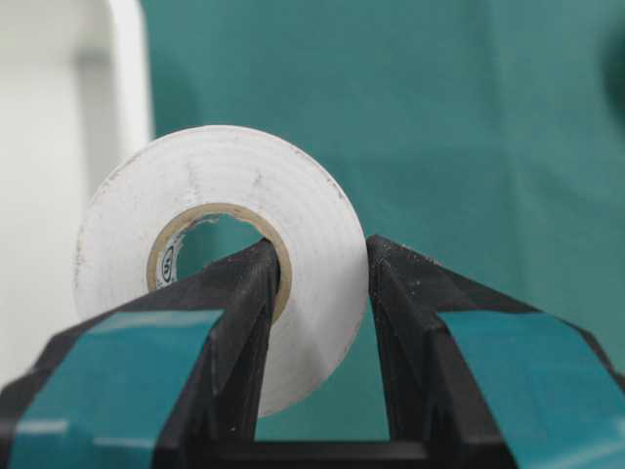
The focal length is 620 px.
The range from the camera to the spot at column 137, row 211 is 143 millimetres.
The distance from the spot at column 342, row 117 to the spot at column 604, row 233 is 117 millimetres.
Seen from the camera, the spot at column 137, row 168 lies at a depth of 142 millimetres.
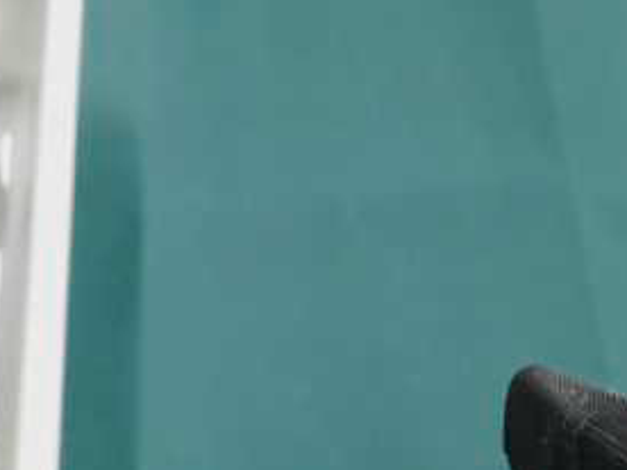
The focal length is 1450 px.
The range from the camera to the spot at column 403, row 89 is 453 millimetres.
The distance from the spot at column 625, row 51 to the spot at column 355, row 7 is 86 millimetres.
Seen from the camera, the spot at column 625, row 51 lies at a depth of 460 millimetres.
